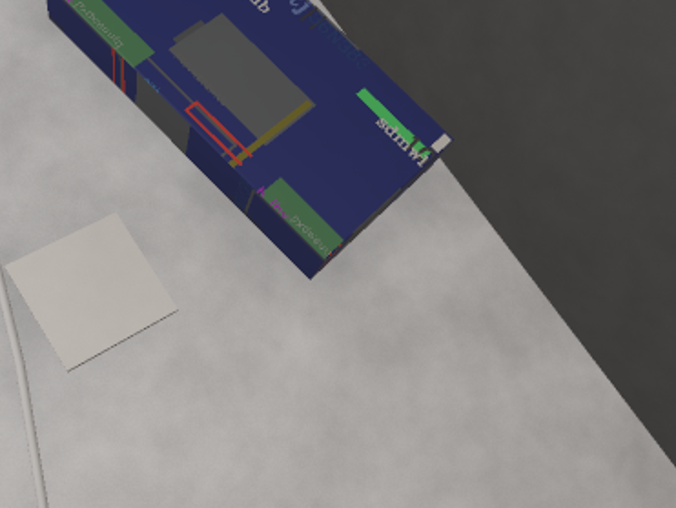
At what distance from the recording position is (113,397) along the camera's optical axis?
345 millimetres

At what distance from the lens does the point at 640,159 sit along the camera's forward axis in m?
0.68

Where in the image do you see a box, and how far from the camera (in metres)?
[246, 77], 0.401 metres

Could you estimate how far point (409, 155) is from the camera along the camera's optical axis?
0.41m

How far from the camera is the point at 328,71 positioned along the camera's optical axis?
1.375 feet

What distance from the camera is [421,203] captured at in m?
0.45

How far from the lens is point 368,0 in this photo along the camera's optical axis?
871mm

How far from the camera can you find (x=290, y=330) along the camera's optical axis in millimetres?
388

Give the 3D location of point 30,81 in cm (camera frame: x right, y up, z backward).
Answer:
(-18.2, 10.2, -39.9)

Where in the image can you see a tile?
(92, 290)

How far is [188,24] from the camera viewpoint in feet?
1.32
